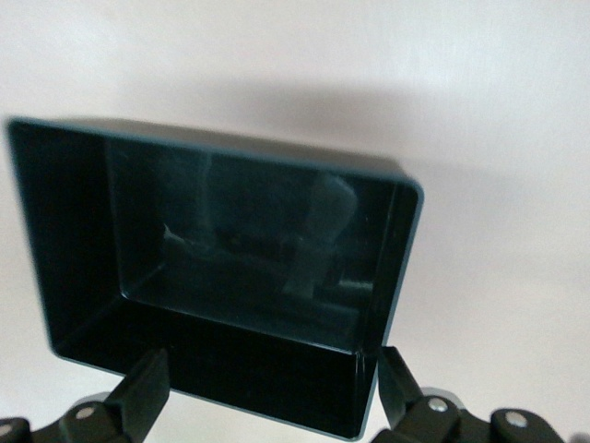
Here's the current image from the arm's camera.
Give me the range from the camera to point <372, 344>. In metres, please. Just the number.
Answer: 0.32
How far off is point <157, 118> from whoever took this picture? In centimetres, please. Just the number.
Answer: 36
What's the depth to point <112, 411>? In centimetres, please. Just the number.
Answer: 11
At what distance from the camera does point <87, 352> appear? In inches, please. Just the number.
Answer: 13
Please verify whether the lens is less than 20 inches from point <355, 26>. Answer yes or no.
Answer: yes
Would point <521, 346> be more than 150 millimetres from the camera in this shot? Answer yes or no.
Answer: yes
